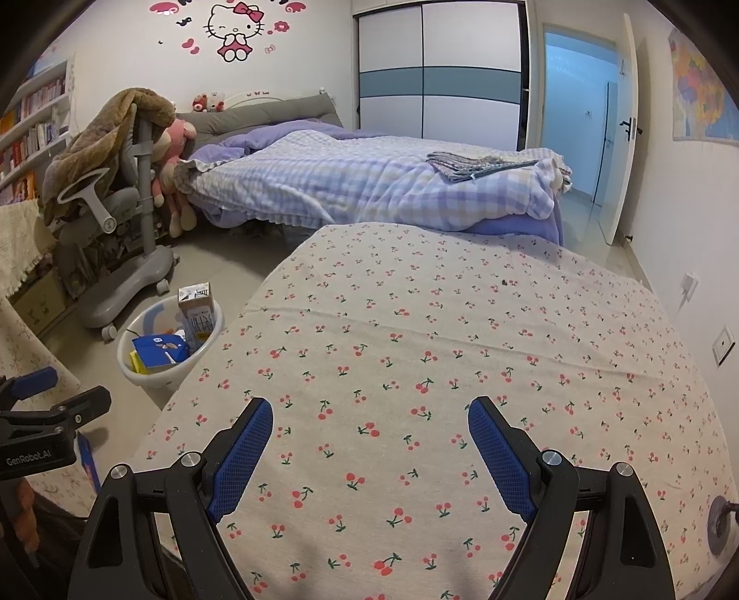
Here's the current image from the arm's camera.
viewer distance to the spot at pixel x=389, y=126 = 2.29 metres
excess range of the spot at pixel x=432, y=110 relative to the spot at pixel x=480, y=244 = 1.47 metres
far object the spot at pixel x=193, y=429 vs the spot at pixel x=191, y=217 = the spot at pixel x=191, y=217
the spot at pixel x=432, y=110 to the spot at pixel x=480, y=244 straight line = 2.31 metres
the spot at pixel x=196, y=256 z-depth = 1.22 metres
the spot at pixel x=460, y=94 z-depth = 1.72 metres
